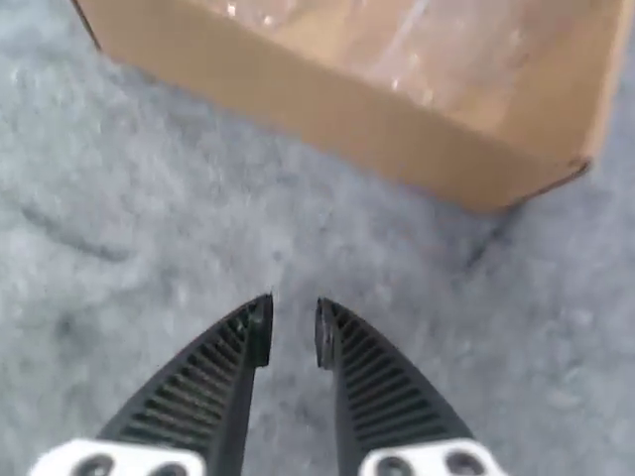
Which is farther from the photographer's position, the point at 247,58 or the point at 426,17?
the point at 426,17

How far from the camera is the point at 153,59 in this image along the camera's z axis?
14.7 centimetres

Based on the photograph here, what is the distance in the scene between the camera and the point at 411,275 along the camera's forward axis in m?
0.157

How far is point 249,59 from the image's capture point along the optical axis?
0.125 m

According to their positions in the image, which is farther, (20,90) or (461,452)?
(20,90)

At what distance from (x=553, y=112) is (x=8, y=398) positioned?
186mm

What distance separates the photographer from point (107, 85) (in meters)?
0.157

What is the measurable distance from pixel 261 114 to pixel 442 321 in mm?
95

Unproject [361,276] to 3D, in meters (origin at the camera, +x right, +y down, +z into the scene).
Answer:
(0.012, 0.013, 0.154)

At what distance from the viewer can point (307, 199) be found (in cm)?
15.7

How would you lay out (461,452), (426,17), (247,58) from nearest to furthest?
1. (461,452)
2. (247,58)
3. (426,17)

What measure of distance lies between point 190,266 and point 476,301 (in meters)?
0.099

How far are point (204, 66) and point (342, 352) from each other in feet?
0.313

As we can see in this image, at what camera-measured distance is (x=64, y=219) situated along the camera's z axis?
146mm

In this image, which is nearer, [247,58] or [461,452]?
[461,452]

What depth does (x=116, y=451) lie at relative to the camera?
2.94 inches

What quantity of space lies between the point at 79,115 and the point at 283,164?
71 mm

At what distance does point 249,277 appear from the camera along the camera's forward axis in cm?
14.9

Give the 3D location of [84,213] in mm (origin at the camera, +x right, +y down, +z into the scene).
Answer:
(-79, -8, 147)

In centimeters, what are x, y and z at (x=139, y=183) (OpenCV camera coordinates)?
(-6.3, -1.8, 15.1)

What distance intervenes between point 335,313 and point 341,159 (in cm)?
6.3

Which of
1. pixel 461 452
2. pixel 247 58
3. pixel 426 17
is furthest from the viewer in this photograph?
pixel 426 17

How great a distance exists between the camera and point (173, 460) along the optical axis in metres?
0.073
